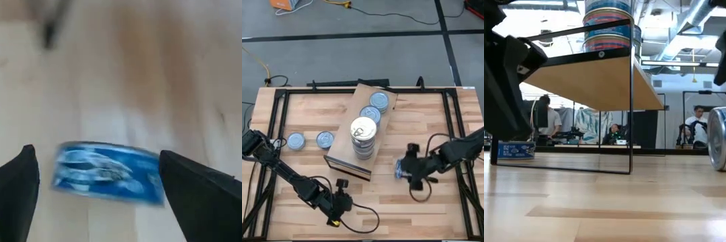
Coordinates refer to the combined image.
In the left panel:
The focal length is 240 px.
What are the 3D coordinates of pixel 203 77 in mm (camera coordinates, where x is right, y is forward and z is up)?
(87, 280, 47)

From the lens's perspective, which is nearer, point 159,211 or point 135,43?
point 159,211

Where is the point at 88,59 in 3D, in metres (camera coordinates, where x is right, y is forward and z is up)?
(-0.036, 0.256, 0.066)

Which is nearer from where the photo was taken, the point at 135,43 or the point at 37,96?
the point at 37,96

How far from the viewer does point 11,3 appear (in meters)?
0.255

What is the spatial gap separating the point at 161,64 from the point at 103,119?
0.301 ft

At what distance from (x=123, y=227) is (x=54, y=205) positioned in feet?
0.212

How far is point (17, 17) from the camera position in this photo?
0.826ft

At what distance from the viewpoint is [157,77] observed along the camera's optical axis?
26.8 cm

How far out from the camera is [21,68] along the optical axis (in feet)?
0.778

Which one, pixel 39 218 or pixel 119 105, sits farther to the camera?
pixel 119 105

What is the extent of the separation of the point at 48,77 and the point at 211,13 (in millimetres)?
209

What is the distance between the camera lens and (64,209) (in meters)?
0.212

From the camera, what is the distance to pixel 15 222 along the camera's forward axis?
7.2 cm

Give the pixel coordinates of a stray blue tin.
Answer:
(110, 173)

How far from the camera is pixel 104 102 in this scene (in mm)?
247

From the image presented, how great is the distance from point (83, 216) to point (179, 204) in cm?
14.3

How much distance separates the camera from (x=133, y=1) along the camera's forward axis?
11.37 inches
